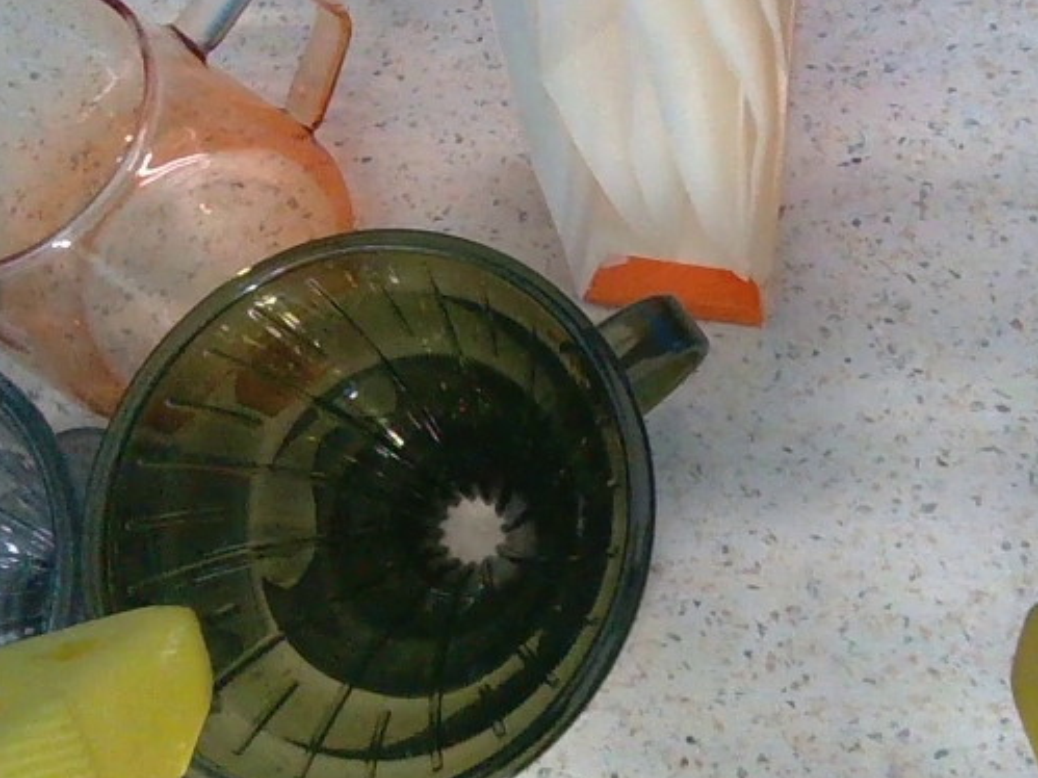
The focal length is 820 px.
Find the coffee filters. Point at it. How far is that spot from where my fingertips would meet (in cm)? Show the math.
Where the fingertips would meet: at (608, 647), depth ≈ 9.3 cm
Coffee filters: at (654, 48), depth ≈ 17.3 cm
Forward = object depth − fingertip depth = 17.3 − 9.3 = 8.0 cm
Right of the fingertips ≈ 1.1 cm
Down from the fingertips ≈ -9.8 cm
Total distance = √(forward² + right² + down²) = √(8.0² + 1.1² + (-9.8)²) = 12.7 cm
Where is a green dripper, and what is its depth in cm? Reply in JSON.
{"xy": [377, 525], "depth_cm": 20.5}
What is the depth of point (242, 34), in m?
0.282
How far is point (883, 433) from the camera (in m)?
0.220
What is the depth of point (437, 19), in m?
0.274
